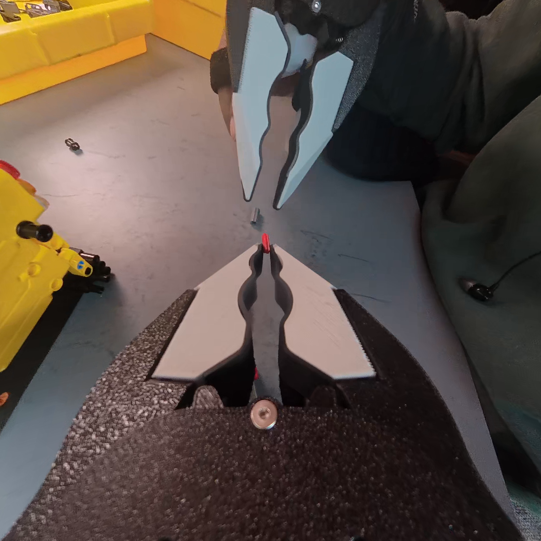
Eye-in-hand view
Input: Can you tell how far the surface at (349, 368) is from the camera?
Output: 6.6 centimeters
Input: What distance is the surface at (493, 388) from the camera at?
Output: 15.9 centimeters
Input: Straight-line distance, the surface at (62, 440) to the surface at (253, 20)?
Output: 25.1 centimeters
Input: Work out how far the surface at (9, 510) is from the surface at (244, 300).
Output: 15.1 centimeters
